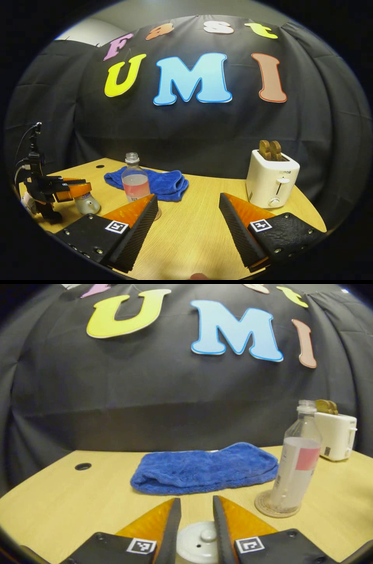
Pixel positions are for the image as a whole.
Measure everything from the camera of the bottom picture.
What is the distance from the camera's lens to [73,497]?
0.241 meters

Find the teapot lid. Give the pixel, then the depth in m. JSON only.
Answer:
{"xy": [199, 544], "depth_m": 0.075}

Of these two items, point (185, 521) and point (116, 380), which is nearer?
point (185, 521)

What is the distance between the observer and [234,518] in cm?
8.8

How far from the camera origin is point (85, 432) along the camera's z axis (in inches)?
19.79

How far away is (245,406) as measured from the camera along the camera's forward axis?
532 mm

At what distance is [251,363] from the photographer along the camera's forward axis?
50.3 cm

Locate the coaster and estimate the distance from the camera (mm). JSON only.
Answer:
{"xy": [273, 505], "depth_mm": 207}

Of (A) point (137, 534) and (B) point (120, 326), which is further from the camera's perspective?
(B) point (120, 326)

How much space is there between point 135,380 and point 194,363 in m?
0.208

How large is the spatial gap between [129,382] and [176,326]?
0.287 metres

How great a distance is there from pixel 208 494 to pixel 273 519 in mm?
147

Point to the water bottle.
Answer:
(296, 461)

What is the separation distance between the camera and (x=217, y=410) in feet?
1.731

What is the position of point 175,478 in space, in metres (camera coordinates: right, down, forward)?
(-0.026, 0.132, 0.317)

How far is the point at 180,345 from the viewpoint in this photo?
1.574ft

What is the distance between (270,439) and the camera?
553mm

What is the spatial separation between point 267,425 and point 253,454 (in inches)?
8.51

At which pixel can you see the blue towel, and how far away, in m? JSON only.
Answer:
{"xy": [204, 474], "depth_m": 0.331}

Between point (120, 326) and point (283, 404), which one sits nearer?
point (120, 326)

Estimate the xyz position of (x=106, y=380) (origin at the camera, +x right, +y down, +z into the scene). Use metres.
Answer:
(-0.278, -0.171, 0.474)
